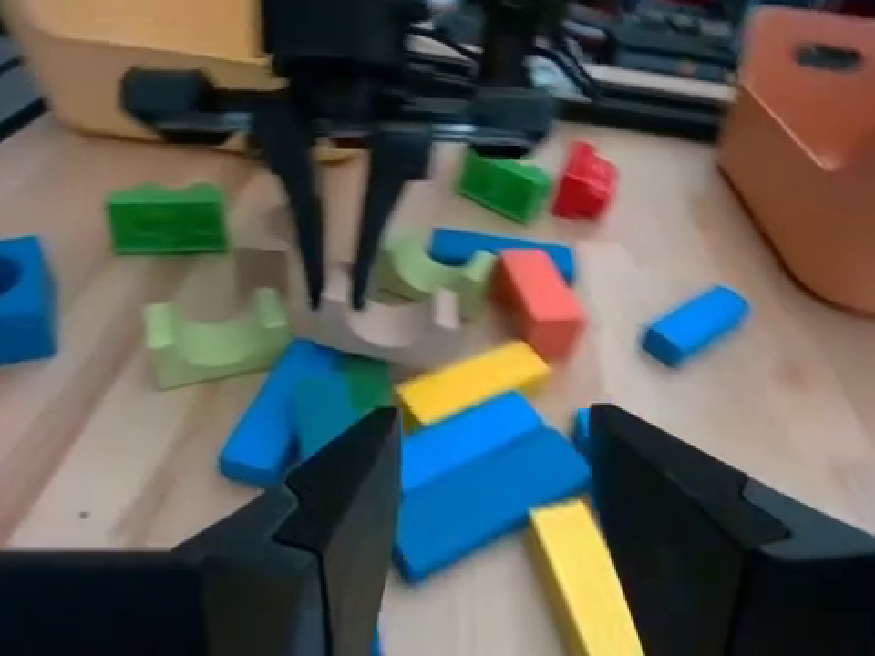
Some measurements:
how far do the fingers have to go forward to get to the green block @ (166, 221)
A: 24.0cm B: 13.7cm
A
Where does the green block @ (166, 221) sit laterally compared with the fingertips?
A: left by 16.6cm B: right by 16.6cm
A
